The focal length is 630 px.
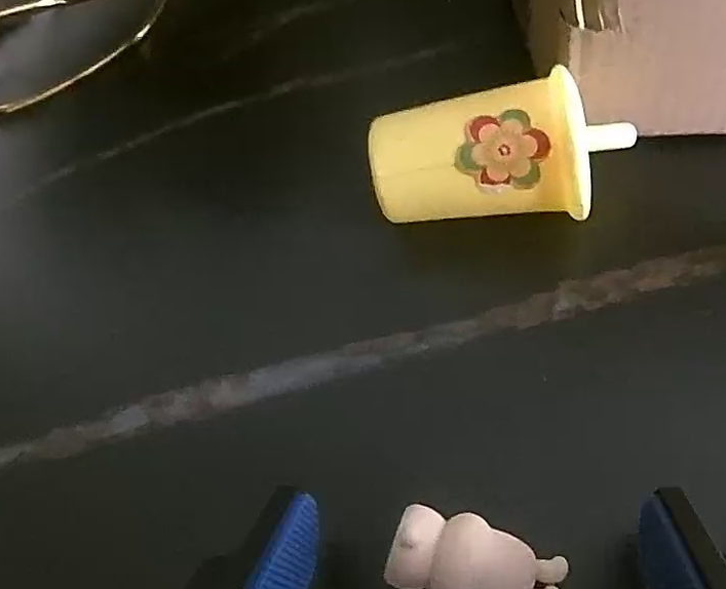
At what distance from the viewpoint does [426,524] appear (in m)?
0.114

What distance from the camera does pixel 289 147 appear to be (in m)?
0.220

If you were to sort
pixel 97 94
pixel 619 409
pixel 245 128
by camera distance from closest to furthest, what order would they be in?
pixel 619 409 < pixel 245 128 < pixel 97 94

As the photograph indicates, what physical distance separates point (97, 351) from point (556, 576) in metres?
0.143

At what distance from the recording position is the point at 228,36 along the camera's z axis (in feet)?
0.943

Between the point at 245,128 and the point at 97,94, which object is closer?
the point at 245,128

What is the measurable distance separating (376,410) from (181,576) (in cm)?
6.3

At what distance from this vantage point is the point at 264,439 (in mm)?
153

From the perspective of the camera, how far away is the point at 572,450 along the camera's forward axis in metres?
0.135

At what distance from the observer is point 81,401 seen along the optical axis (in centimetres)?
17.2

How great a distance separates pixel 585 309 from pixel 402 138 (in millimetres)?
66

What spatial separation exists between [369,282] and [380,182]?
2.8 cm

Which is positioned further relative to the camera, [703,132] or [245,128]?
[245,128]

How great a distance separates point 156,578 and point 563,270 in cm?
13.2

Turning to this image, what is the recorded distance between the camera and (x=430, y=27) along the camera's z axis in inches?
10.09

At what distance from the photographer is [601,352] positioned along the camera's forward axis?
0.148 m

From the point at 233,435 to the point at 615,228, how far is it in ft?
0.390

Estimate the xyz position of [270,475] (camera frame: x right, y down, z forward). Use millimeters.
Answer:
(-23, 43, 147)

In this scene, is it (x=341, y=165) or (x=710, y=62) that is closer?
(x=710, y=62)

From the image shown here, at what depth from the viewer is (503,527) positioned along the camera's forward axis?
12.8cm

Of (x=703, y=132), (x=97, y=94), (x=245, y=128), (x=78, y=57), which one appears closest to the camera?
(x=703, y=132)

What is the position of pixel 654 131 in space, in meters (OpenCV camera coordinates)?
(0.093, -0.055, 0.186)

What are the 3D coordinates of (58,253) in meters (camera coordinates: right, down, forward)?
(-0.113, -0.016, 0.214)
